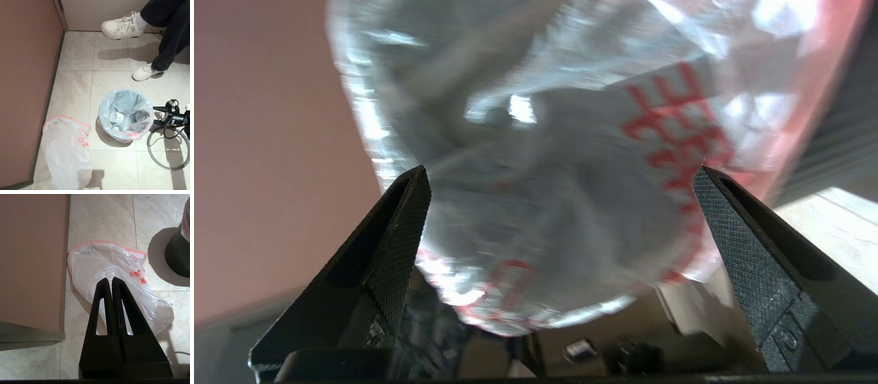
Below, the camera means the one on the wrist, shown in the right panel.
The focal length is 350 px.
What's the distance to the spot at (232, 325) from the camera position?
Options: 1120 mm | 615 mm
615 mm
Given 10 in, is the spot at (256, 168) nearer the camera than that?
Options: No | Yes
No
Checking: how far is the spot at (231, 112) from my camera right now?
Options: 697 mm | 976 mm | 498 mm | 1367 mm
697 mm
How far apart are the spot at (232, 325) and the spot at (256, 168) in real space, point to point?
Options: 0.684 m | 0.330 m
0.330 m
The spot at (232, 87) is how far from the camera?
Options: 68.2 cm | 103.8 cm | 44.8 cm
68.2 cm
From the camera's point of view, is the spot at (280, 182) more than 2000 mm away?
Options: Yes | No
No
